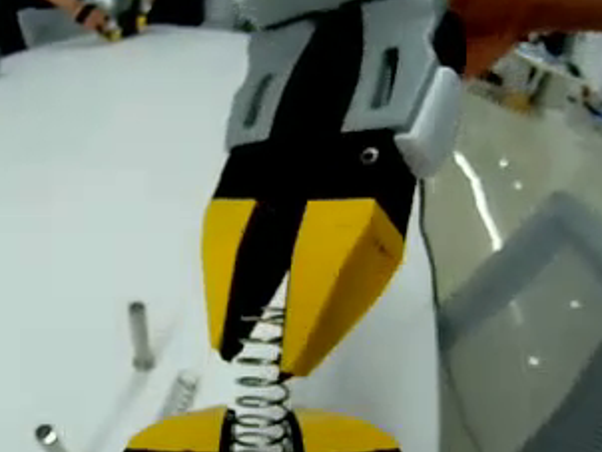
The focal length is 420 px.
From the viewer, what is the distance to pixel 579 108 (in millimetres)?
4873

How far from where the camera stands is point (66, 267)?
0.340m

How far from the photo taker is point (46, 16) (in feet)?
3.820

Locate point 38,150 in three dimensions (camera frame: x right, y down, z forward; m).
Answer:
(-0.376, -0.109, 0.520)

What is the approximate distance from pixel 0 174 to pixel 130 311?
1.217 ft

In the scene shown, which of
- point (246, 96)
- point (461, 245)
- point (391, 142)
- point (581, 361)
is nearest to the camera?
point (391, 142)

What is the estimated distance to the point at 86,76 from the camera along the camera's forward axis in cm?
85.8

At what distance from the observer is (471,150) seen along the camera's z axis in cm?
320.0

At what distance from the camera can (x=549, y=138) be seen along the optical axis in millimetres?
3936

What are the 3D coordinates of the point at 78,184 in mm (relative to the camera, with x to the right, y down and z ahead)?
(-268, -50, 461)

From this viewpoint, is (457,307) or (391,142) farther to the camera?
(457,307)

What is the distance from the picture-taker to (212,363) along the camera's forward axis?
0.294 metres

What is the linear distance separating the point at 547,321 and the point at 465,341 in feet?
0.274

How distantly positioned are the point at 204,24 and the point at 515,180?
93.65 inches

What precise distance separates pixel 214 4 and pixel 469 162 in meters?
2.095

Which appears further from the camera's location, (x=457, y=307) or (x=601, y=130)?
(x=601, y=130)

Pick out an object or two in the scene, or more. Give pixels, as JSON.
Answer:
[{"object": "thin coiled wire spring", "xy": [258, 411]}]

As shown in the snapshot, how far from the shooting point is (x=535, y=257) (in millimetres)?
317
